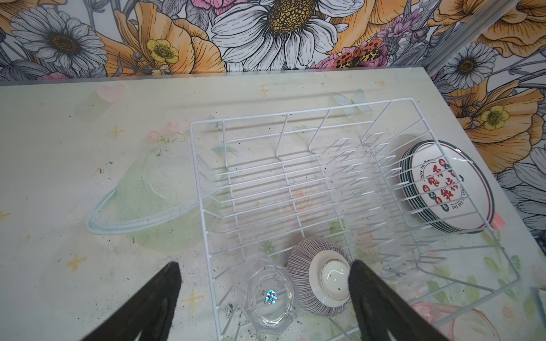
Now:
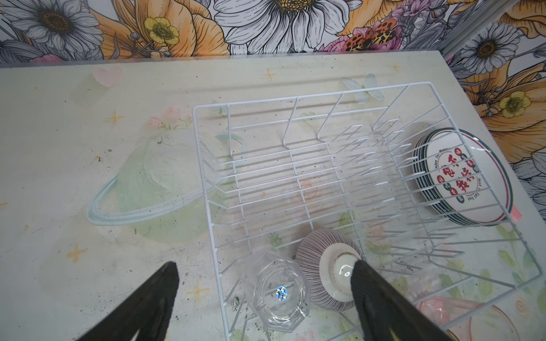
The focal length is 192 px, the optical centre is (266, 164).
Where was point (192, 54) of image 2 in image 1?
[191, 72]
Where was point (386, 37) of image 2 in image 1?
[373, 55]
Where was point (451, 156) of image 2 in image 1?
[436, 166]
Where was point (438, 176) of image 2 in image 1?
[424, 186]
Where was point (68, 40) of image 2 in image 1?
[74, 60]
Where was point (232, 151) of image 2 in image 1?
[228, 163]
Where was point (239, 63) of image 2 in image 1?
[234, 79]
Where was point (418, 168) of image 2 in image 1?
[404, 178]
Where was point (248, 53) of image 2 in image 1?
[244, 70]
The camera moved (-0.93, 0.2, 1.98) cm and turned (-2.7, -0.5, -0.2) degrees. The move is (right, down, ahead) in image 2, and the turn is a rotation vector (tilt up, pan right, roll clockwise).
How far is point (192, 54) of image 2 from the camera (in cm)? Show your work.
Match in image 1: (191, 72)
Lens distortion: small, but non-square pixels can throw off triangulation
Depth ~ 45.5 cm
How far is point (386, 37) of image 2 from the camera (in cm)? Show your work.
Match in image 1: (373, 55)
Lens distortion: small, but non-square pixels can throw off triangulation
Depth ~ 54.8 cm
